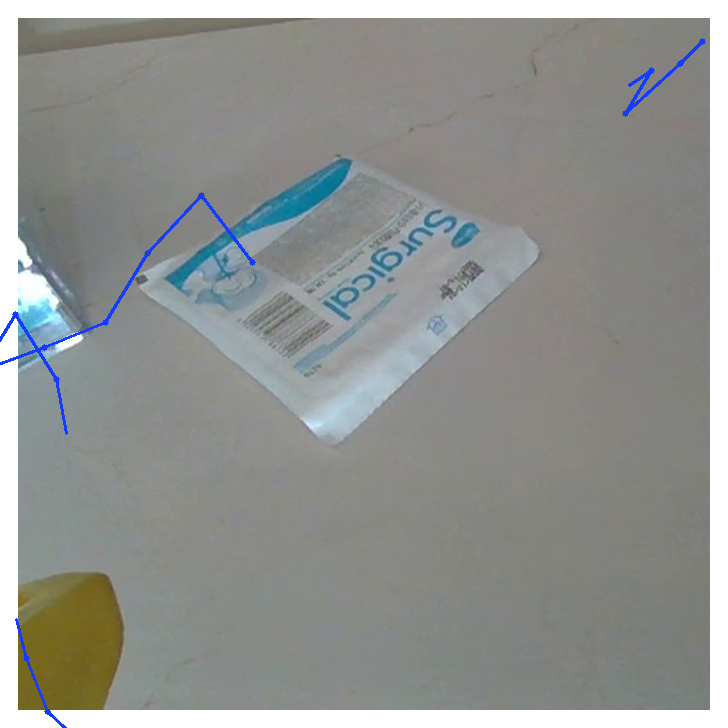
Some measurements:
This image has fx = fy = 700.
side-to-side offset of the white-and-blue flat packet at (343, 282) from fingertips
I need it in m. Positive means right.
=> -0.041
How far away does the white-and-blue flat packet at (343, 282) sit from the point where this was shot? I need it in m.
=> 0.241
